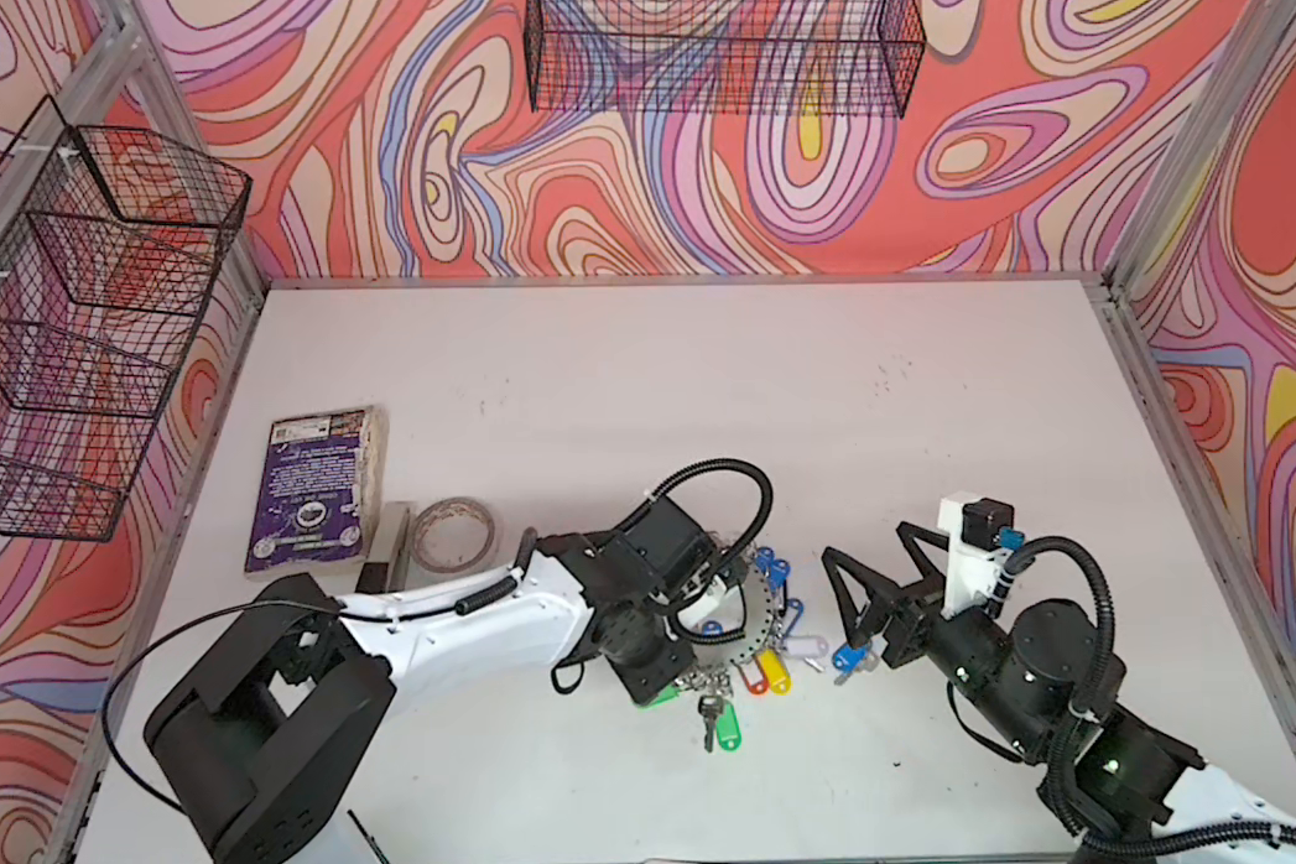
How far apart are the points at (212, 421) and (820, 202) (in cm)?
82.5
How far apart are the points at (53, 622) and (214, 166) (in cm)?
45.5
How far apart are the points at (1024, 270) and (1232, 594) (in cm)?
51.0
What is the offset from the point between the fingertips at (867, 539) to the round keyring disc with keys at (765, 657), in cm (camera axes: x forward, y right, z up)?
11.6, -7.3, -13.9
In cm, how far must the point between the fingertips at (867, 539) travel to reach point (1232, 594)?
49.1
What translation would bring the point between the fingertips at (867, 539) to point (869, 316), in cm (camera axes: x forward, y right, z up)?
43.3, 10.4, 21.7
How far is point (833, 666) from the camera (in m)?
0.898
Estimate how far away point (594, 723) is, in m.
0.858
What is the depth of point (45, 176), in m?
0.785
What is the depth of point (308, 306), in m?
1.251
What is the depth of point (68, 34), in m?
0.888
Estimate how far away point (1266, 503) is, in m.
1.000
